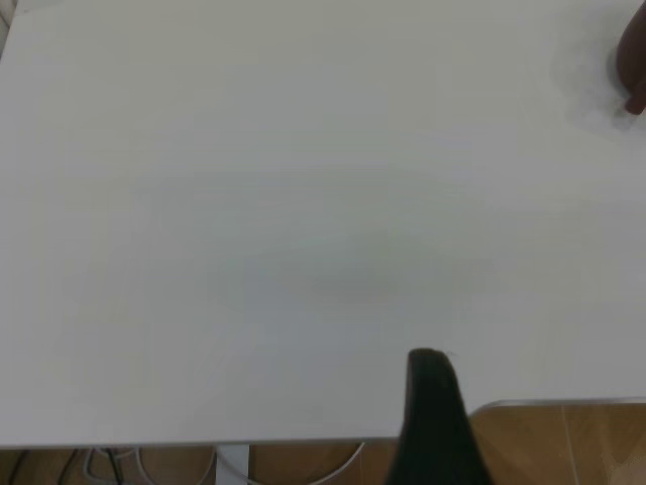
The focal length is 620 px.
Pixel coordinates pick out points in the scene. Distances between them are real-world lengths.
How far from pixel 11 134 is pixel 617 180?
53.3 cm

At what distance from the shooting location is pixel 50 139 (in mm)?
558

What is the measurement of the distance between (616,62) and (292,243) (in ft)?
1.134

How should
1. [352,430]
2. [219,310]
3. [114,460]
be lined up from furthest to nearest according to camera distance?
1. [114,460]
2. [219,310]
3. [352,430]

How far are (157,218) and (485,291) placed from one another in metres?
0.277

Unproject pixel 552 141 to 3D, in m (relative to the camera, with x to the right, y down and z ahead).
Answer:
(0.197, -0.095, 0.550)

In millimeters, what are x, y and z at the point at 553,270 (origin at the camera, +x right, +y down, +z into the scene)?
(179, 16, 499)

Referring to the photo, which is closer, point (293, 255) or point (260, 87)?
point (293, 255)

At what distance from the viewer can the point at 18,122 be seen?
567 millimetres

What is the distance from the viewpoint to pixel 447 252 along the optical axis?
507 millimetres

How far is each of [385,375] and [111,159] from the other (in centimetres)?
49.2

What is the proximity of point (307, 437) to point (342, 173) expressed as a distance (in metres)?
0.224

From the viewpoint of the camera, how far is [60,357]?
475mm

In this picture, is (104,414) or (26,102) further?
(26,102)

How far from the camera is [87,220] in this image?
0.524m

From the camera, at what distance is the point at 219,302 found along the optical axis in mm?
491

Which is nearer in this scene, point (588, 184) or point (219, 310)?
point (219, 310)

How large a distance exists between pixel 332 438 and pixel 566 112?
0.354 meters

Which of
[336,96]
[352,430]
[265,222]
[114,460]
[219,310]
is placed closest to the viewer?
[352,430]

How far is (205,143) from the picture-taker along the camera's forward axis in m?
0.554

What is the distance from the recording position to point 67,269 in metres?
0.505

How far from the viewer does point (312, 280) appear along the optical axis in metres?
0.498

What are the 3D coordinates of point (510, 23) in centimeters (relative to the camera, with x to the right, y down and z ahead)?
(17.5, -22.0, 60.8)
